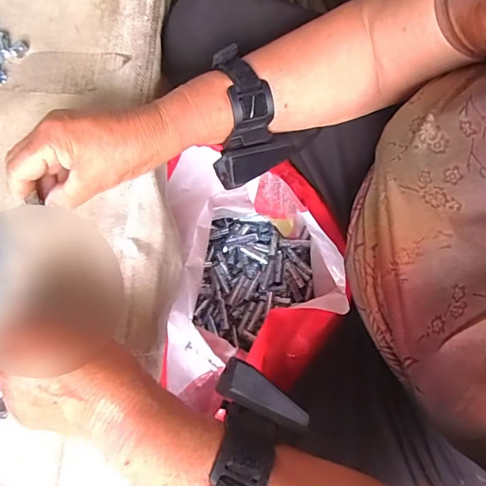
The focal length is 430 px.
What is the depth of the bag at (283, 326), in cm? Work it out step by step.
Opposite edges: (217, 152), (217, 417)
True span ≈ 31.2 cm
Apparent span = 417 - 152 = 265 px
Distance from the camera = focal length × true span / apparent span = 430 × 31.2 / 265 = 50.6 cm
